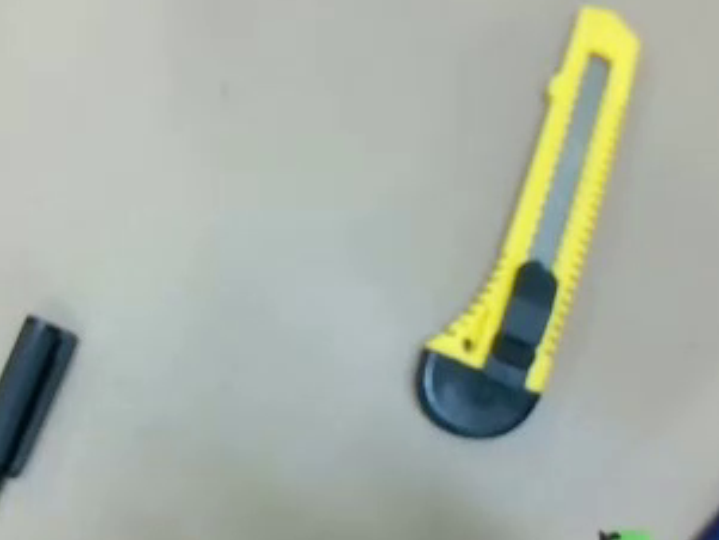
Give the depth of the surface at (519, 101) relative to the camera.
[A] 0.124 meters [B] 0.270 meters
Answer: [B] 0.270 meters
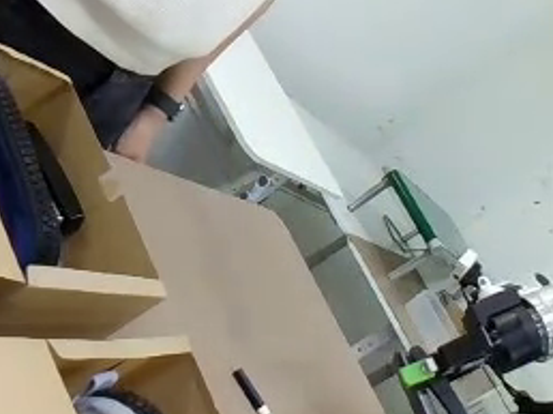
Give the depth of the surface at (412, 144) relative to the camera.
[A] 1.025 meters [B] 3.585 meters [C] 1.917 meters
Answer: [B] 3.585 meters
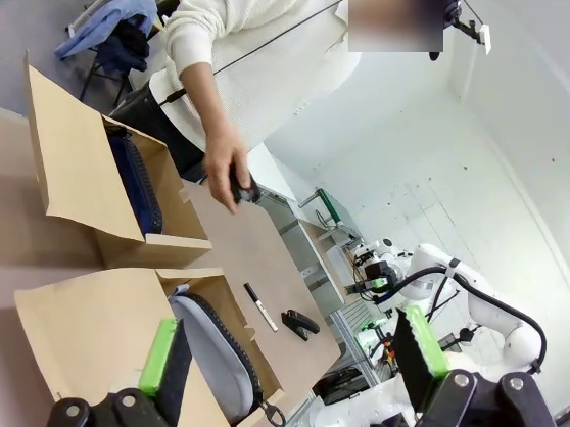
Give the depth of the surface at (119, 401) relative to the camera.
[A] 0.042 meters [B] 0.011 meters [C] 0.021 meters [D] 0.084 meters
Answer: [D] 0.084 meters
